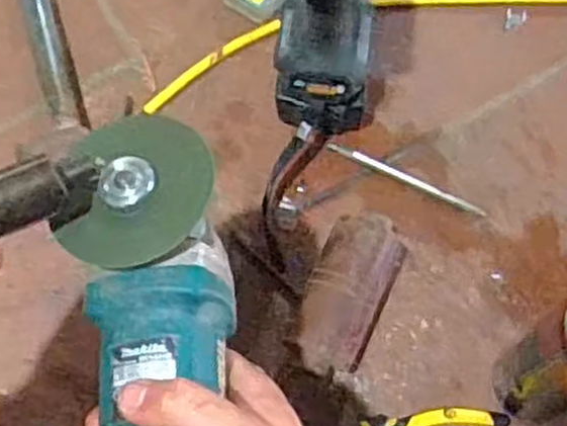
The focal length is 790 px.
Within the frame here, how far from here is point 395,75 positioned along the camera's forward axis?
0.718 m

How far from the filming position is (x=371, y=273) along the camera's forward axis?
1.971 feet

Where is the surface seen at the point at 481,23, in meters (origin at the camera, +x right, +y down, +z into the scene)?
(0.183, -0.173, 0.731)

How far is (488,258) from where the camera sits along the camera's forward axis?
2.145ft

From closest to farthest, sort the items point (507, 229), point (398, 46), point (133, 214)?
point (133, 214) < point (507, 229) < point (398, 46)

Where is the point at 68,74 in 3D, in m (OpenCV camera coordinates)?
(-0.189, -0.121, 0.716)

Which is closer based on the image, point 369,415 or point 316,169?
point 369,415

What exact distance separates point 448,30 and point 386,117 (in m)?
0.106

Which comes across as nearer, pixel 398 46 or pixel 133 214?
pixel 133 214

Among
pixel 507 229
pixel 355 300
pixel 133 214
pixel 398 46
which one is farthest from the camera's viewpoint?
pixel 398 46

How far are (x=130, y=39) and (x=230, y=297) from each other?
0.403m

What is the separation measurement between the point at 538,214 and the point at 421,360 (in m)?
0.165

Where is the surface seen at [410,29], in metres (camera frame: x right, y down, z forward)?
(0.118, -0.168, 0.736)

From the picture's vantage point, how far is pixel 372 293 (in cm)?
60.2

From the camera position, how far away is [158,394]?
13.81 inches

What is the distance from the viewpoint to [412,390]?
2.018 ft

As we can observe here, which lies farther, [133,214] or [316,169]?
[316,169]

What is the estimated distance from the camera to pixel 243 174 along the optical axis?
0.690m

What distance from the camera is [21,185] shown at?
14.99 inches

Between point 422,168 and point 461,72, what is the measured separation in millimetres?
104

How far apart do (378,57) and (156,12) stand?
0.212 meters

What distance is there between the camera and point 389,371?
62.2 cm

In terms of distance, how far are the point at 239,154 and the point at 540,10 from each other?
12.29 inches
